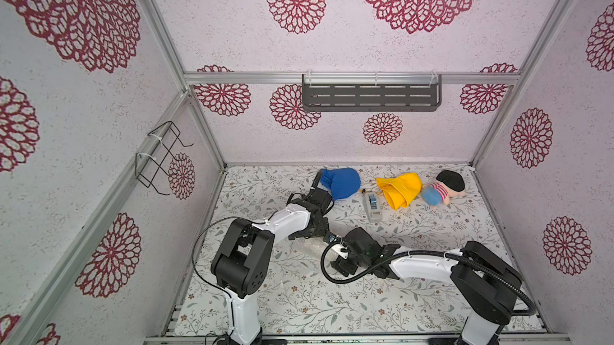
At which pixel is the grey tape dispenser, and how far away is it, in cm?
(373, 199), 104.0 cm
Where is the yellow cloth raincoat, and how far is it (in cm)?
(399, 190), 104.5 cm
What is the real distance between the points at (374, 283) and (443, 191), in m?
0.452
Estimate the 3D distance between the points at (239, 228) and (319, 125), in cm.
70.2
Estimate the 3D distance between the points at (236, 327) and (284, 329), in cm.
23.7
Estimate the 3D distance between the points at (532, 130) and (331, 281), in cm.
85.8
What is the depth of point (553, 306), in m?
0.841
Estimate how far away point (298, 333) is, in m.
0.799
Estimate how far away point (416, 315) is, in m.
0.828
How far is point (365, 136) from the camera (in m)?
1.188
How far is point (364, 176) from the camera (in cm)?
119.6
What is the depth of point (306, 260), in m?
0.940
